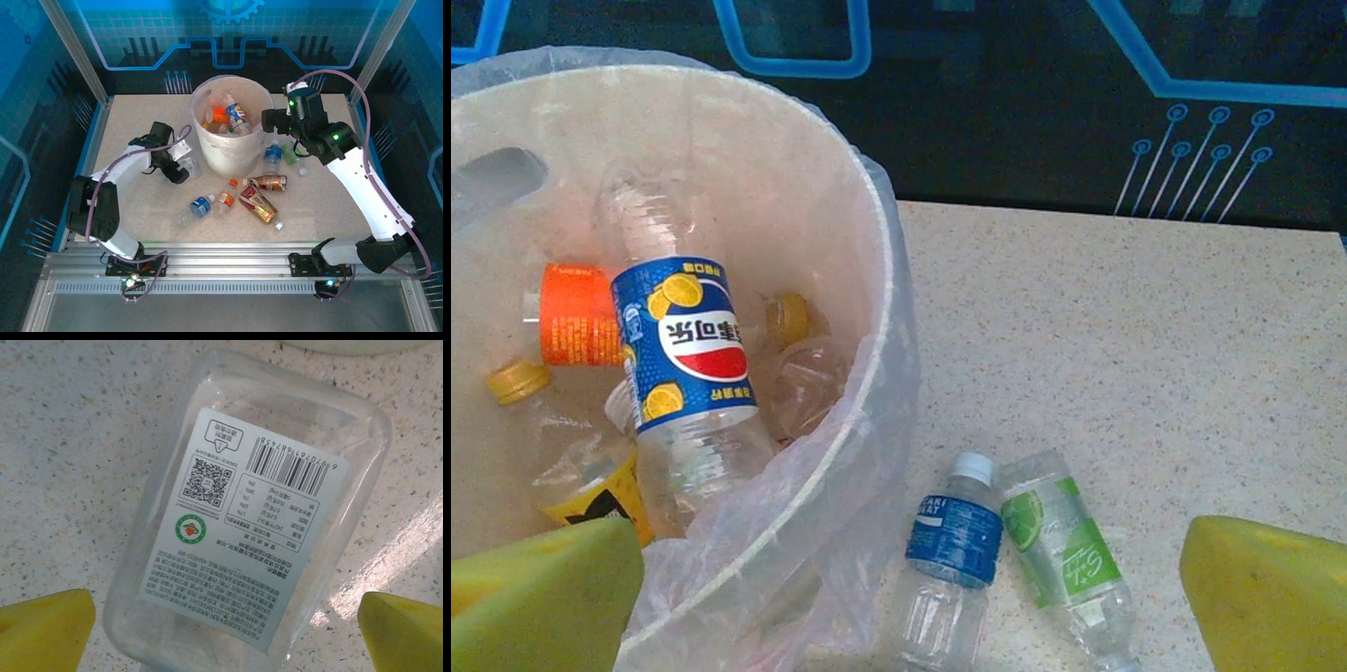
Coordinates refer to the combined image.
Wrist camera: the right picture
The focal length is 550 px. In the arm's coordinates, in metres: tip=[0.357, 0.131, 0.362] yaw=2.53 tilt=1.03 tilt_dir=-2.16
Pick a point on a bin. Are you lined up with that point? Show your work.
Bin: pixel (787, 183)
Spot straight below the gripper: (920, 653)
Offset right in the image ≈ -0.062 m
Offset up in the image ≈ 0.197 m
Image right, in the arm's axes = (cos(yaw), sin(yaw)) = (cos(2.53), sin(2.53)) = (-0.819, 0.574)
Image up, in the arm's axes = (-sin(yaw), cos(yaw)) = (-0.574, -0.819)
Move = offset right × image right + offset up × image up = -0.062 × (-0.819, 0.574) + 0.197 × (-0.574, -0.819) = (-0.062, -0.197) m
Goal = tip + move = (0.357, 0.131) + (-0.062, -0.197) = (0.295, -0.066) m
Distance to move = √((-0.062)² + (-0.197)²) = 0.207 m
Lined up (within 0.02 m)? 0.207 ≥ 0.02, so no
